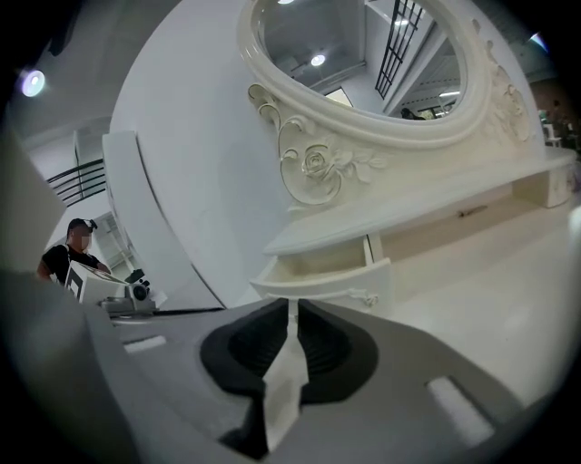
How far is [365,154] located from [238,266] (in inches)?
23.00

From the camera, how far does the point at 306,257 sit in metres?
0.207

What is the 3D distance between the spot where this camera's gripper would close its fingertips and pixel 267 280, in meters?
0.088

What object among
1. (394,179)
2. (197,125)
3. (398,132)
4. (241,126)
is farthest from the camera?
(197,125)

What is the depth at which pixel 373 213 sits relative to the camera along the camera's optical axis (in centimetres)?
16.1

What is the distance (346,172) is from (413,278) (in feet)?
0.687

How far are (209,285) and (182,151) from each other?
0.810 m

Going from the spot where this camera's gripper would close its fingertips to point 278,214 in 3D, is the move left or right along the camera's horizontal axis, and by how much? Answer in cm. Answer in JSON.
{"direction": "left", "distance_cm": 2.9}

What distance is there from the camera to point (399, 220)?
127mm

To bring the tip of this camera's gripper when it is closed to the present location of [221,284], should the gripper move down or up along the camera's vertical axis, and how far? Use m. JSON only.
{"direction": "down", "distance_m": 0.247}

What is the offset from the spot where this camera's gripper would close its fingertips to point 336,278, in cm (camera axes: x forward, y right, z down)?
(1.3, 4.9, -1.0)

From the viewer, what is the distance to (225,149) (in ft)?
1.137

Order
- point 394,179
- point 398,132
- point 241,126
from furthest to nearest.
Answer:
point 241,126 → point 394,179 → point 398,132

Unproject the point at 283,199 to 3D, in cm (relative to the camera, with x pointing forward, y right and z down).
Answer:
(34.9, -1.9, -8.5)

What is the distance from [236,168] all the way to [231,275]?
1.629ft

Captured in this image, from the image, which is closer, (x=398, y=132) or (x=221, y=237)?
(x=398, y=132)

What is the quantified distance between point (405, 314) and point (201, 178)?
63.0cm

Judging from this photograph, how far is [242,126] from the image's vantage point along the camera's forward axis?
11.79 inches

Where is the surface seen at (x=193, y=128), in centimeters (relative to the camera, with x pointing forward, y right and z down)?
(35.2, -34.3, -37.0)

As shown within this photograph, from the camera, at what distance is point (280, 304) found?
9.7 centimetres

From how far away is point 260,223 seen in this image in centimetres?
41.3

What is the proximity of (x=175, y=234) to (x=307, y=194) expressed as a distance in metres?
0.880

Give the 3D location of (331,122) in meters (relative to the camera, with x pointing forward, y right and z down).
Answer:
(0.197, 0.071, -0.193)

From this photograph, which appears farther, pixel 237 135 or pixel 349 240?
pixel 237 135

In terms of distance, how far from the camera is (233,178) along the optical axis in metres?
0.381

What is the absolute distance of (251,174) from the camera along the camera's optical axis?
1.161ft

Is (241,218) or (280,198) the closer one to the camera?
(280,198)
